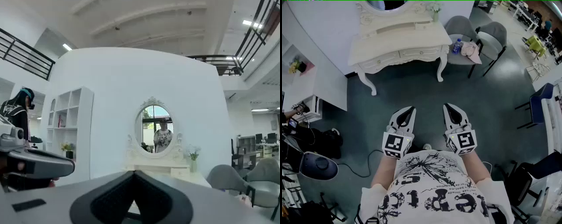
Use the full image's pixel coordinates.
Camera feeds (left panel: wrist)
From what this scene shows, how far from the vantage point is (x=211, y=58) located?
3.045 meters

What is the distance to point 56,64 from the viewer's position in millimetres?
2296

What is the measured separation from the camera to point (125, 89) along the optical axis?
1.404 meters

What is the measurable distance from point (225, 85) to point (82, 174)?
3856 millimetres

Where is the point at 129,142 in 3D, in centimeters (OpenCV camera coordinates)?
(-11.9, 37.0, 117.2)

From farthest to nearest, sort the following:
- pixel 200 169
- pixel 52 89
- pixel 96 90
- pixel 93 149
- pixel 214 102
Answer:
pixel 52 89 → pixel 96 90 → pixel 93 149 → pixel 214 102 → pixel 200 169

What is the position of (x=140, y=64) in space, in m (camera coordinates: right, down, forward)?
(0.015, -0.718, 1.461)

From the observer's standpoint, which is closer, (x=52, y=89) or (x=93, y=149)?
(x=93, y=149)

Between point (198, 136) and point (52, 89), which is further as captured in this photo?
point (52, 89)

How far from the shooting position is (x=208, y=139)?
3.273ft

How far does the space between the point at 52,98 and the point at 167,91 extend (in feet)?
8.122

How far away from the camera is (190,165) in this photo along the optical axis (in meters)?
0.933

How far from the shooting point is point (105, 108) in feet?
4.685

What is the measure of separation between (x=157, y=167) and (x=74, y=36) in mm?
5623

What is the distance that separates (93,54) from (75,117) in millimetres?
1386

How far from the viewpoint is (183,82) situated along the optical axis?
1229mm

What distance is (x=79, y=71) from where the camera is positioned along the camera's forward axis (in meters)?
1.826

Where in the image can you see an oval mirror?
(154, 124)
